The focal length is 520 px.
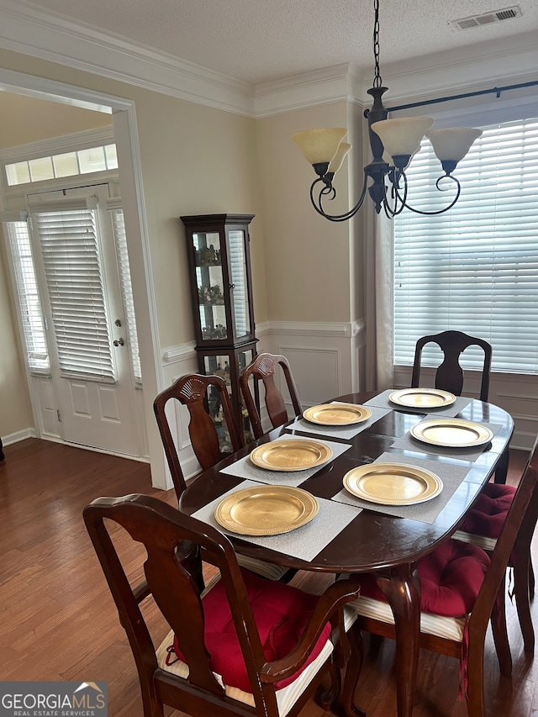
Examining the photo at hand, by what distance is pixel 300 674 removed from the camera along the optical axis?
4.51ft

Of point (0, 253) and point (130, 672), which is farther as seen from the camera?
point (0, 253)

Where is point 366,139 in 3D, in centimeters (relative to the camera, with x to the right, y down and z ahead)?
(73, -165, 391)

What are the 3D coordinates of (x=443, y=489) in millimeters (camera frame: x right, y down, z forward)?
(573, 431, 1708)

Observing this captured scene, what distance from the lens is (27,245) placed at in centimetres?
430

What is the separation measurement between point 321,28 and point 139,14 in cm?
100

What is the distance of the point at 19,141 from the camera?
4055 mm

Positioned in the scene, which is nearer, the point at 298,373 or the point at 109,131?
the point at 109,131

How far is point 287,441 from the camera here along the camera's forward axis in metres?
2.14

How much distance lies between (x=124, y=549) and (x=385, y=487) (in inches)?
67.9

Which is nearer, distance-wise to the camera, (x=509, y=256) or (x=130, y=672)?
(x=130, y=672)

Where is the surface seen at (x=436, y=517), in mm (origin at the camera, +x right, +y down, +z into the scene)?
(499, 472, 1547)

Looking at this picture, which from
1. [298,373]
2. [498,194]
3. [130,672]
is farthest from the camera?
[298,373]

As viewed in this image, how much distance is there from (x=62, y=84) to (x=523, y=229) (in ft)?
9.72

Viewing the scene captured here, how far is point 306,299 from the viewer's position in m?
4.13

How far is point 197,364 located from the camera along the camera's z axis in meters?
3.68

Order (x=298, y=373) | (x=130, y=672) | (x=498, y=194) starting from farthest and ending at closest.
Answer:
1. (x=298, y=373)
2. (x=498, y=194)
3. (x=130, y=672)

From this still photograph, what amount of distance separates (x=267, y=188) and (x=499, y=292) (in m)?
1.92

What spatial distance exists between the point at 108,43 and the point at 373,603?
3036 mm

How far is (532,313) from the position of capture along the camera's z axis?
360 cm

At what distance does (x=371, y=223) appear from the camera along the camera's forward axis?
389 centimetres

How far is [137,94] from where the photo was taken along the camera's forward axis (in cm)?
309

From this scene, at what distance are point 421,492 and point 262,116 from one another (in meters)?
3.32
